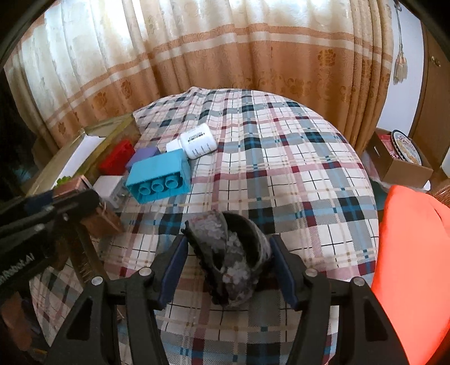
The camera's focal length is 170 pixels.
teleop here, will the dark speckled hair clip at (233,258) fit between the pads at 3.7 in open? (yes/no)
Yes
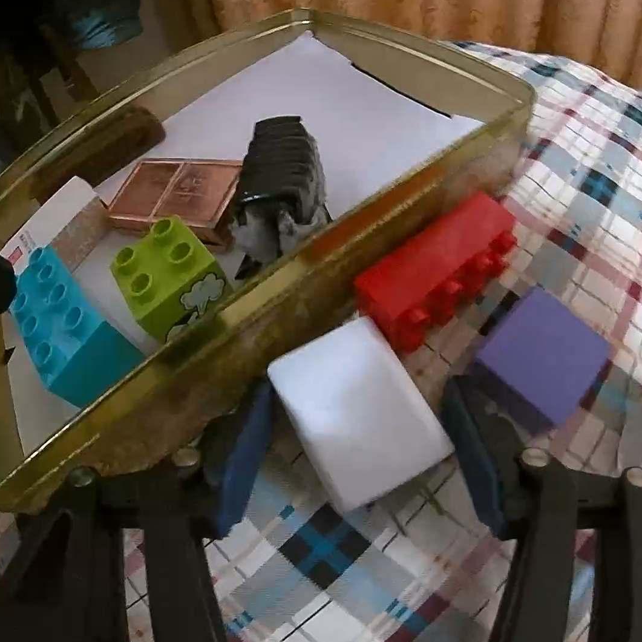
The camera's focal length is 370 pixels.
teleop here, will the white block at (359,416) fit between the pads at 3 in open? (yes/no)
Yes
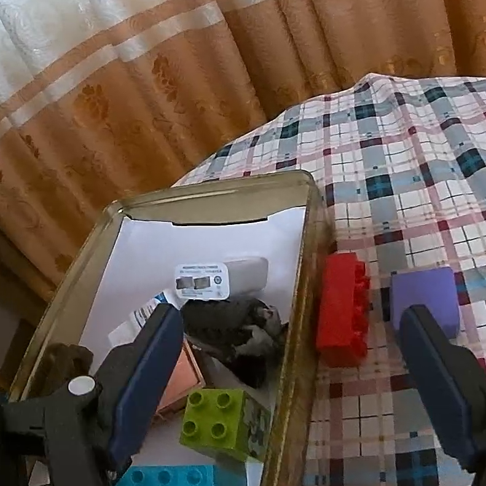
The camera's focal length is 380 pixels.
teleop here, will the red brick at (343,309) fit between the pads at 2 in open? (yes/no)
Yes
